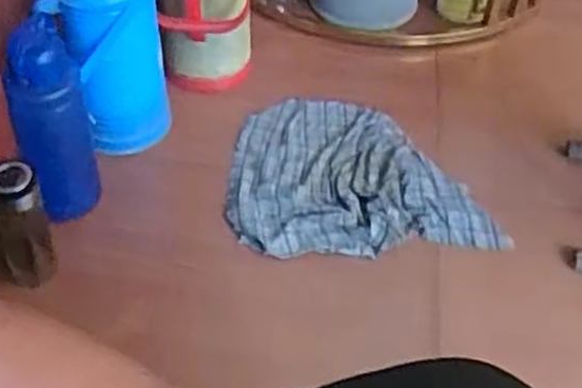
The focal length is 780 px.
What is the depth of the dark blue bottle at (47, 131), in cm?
109.5
